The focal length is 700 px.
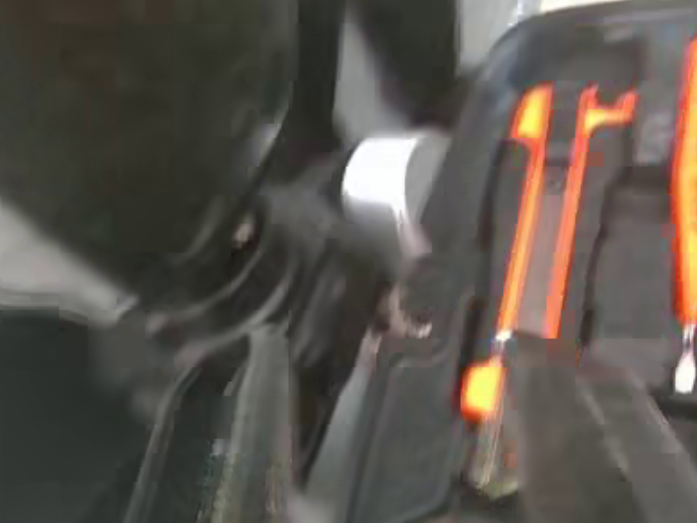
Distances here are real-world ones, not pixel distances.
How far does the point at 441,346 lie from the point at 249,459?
13.1 cm

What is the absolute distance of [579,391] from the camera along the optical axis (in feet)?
0.243

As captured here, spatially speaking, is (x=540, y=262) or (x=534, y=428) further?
(x=540, y=262)

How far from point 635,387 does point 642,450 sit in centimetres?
1.1

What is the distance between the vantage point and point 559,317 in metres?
0.187

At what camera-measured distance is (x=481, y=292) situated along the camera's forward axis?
0.649ft

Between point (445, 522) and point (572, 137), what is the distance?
121 millimetres

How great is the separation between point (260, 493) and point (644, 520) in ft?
0.113

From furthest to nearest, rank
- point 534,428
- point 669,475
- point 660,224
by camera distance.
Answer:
point 660,224, point 534,428, point 669,475

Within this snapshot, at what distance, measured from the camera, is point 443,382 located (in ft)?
0.613

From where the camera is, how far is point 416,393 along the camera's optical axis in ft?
0.613

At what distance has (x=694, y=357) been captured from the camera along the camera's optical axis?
17.1 centimetres

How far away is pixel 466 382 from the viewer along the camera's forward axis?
18.6cm

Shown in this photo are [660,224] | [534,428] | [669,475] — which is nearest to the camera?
[669,475]

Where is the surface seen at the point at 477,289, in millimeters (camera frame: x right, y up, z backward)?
(36, -8, -199)

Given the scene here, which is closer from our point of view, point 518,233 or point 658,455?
point 658,455

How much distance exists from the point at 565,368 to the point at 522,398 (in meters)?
0.011

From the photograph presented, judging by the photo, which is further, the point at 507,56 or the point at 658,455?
the point at 507,56

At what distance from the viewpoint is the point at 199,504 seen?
6.1 cm

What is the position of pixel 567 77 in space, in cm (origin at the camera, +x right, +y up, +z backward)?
(7.1, 6.0, -23.1)

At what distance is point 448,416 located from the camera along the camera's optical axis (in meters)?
0.181

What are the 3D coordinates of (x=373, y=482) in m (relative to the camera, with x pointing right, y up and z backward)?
(0.006, -0.055, -0.175)

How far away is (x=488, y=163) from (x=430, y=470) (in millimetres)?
96
